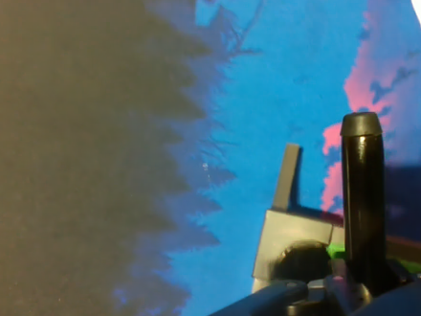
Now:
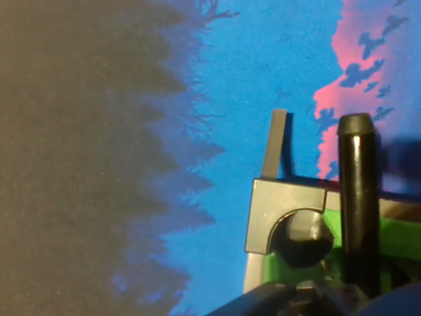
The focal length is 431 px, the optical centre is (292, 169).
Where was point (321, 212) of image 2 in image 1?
[327, 245]
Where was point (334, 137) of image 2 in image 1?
[339, 172]
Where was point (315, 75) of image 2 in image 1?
[326, 114]
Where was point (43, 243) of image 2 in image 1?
[51, 251]
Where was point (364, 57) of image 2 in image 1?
[373, 103]
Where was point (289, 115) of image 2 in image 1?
[300, 149]
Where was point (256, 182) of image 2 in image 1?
[269, 212]
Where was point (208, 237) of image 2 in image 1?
[211, 259]
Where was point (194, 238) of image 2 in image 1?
[198, 259]
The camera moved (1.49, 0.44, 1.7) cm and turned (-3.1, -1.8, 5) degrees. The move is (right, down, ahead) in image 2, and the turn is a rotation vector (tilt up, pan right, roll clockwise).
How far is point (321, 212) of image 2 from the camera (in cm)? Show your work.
Match in image 1: (327, 245)
Lens distortion: small
Without the rotation = (327, 245) rotated by (3.1, 1.8, -5) degrees = (346, 217)
Shift in x = 346 − 321 = 25 px
Pixels from centre = 346 − 292 = 54 px
Depth = (focal length × move right − pixels from centre × move ahead) ÷ shift = (431 × 1.49 − 54 × 1.7) ÷ 25 = (642.19 − 91.8) ÷ 25 = 550.39 ÷ 25 = 22.0 cm
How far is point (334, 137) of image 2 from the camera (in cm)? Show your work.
Match in image 1: (339, 172)
Lens distortion: small
Without the rotation = (339, 172) rotated by (3.1, 1.8, -5) degrees = (352, 144)
Shift in x = 352 − 334 = 18 px
Pixels from centre = 352 − 292 = 60 px
Depth = (focal length × move right − pixels from centre × move ahead) ÷ shift = (431 × 1.49 − 60 × 1.7) ÷ 18 = (642.19 − 102) ÷ 18 = 540.19 ÷ 18 = 30.0 cm
